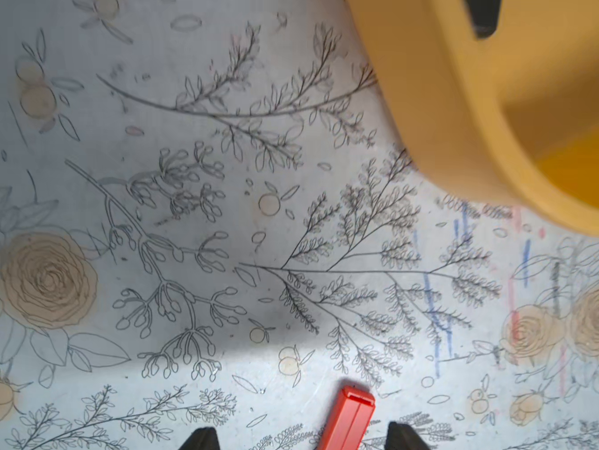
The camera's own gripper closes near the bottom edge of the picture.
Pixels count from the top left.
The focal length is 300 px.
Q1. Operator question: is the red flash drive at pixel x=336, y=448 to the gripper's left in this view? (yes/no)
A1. no

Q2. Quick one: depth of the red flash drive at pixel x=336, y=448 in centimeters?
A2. roughly 14.3 cm

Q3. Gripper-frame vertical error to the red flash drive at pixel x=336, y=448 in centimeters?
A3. 4.9 cm down

